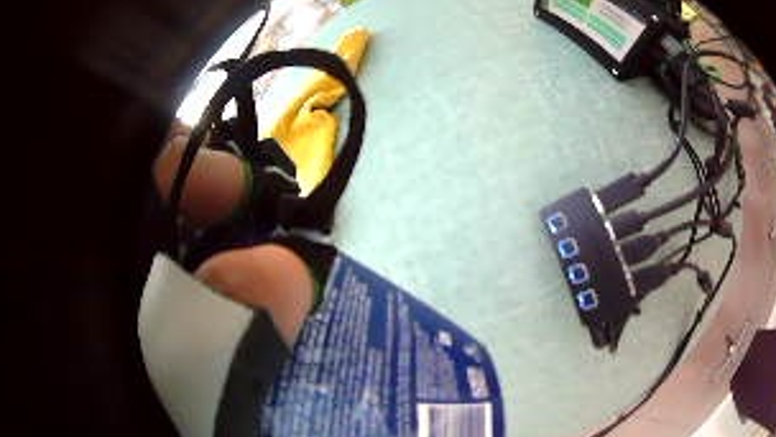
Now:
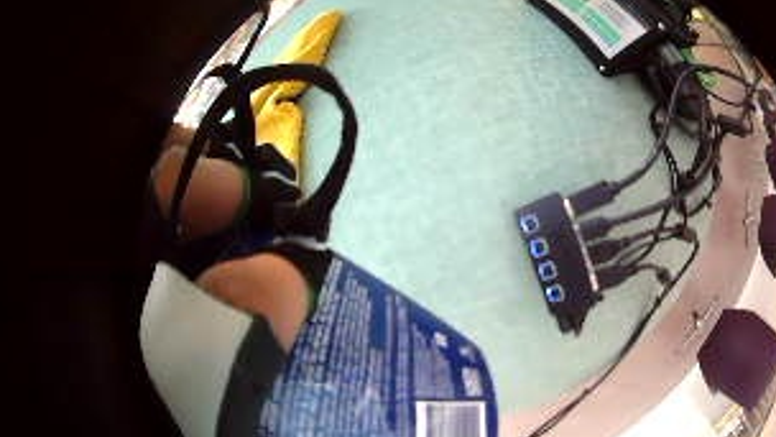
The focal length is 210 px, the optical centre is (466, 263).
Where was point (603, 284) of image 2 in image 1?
[641, 290]
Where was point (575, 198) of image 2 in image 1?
[604, 192]
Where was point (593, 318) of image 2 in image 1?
[630, 335]
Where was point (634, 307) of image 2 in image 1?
[674, 324]
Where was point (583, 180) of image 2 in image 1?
[608, 178]
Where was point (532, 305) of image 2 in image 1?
[561, 318]
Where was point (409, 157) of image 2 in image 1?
[435, 161]
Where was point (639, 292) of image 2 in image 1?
[679, 305]
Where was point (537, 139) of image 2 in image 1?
[558, 140]
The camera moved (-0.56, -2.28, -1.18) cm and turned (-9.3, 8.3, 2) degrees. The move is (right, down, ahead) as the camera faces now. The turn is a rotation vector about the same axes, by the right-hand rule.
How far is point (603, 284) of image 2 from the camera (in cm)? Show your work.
Match in image 1: (641, 290)
Lens distortion: too large to triangulate
Depth ≈ 12.8 cm
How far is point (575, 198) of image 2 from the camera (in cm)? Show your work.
Match in image 1: (604, 192)
Lens distortion: too large to triangulate
Depth ≈ 12.4 cm
